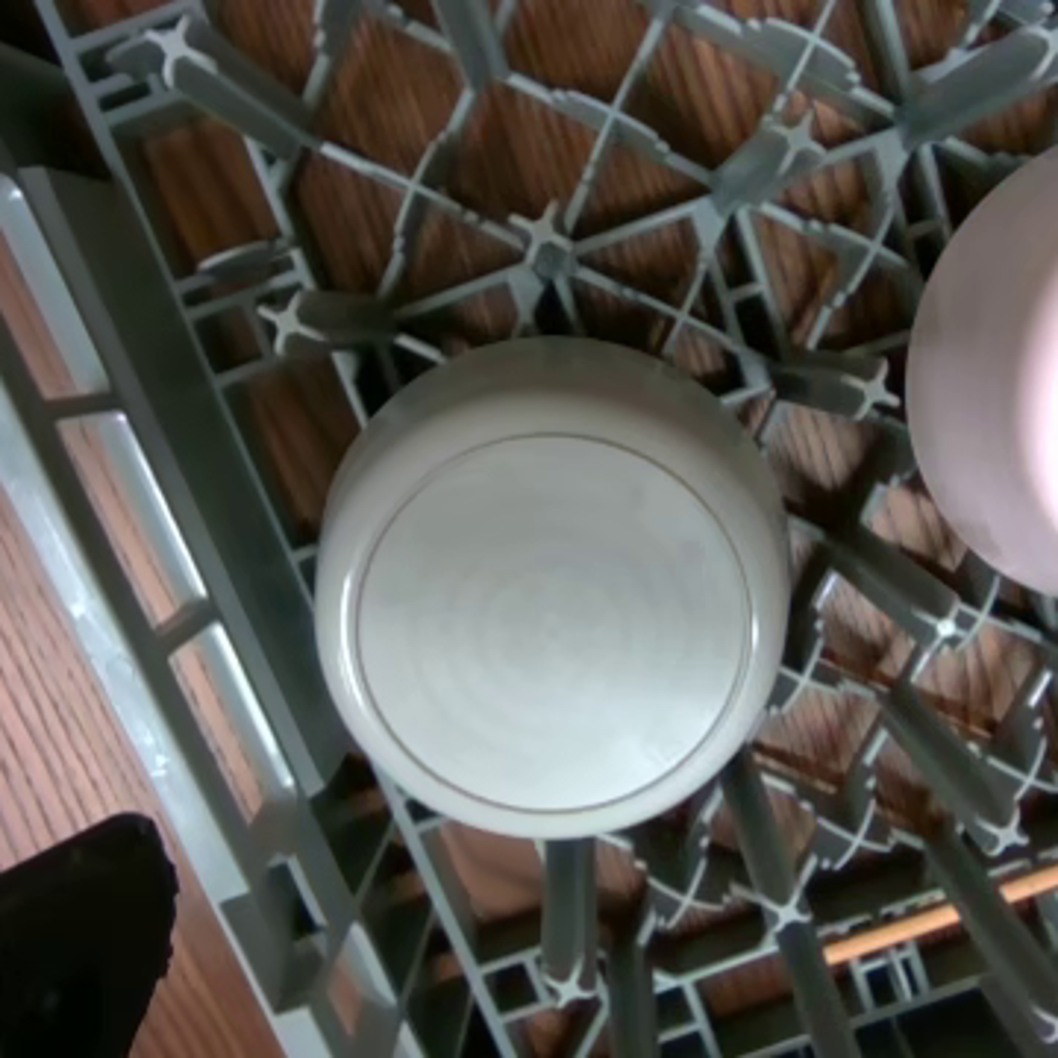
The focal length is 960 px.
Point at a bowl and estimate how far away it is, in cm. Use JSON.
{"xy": [548, 601], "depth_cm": 19.4}
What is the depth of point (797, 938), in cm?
26.7
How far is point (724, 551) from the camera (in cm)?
19.2
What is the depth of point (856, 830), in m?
0.283
